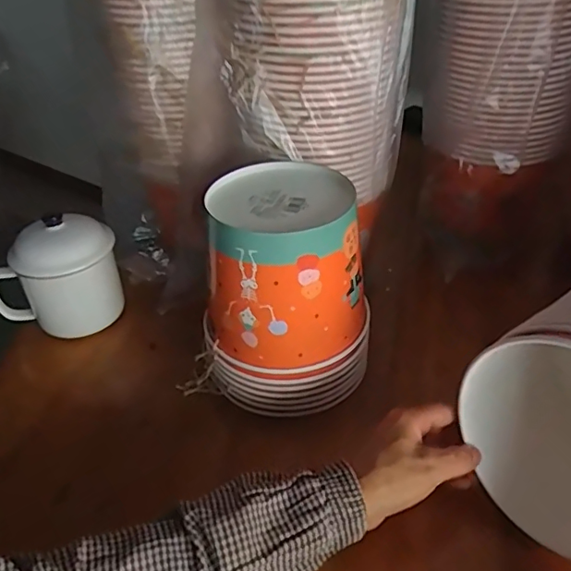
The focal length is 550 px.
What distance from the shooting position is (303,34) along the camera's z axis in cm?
47.1

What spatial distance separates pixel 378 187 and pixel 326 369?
0.665ft

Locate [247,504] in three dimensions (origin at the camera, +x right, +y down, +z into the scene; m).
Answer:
(-0.026, 0.145, 0.365)

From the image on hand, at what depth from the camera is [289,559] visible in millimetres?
363

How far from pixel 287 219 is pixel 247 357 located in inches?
5.02

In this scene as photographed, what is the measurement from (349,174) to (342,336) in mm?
170

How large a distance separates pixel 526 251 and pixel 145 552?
586mm

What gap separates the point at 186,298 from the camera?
0.634 metres

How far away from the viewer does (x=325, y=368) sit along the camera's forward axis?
0.500 metres

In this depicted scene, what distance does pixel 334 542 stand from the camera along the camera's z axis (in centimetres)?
37.6

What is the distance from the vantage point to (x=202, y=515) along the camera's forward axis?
36.1 centimetres

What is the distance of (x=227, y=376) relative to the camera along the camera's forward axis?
52.0cm

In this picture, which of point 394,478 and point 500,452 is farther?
point 500,452

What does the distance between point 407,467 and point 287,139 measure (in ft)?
1.030

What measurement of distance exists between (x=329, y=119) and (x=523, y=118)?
0.237 metres

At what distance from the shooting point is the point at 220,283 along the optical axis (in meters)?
0.475

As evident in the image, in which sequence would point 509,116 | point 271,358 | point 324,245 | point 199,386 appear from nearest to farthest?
1. point 324,245
2. point 271,358
3. point 199,386
4. point 509,116

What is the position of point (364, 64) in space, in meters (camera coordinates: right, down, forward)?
(0.070, -0.197, 0.487)

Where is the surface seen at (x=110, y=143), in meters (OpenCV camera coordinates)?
(-0.205, -0.166, 0.643)

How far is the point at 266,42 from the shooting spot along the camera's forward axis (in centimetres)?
48.1

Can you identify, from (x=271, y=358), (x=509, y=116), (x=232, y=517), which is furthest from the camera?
(x=509, y=116)

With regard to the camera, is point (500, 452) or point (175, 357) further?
point (175, 357)
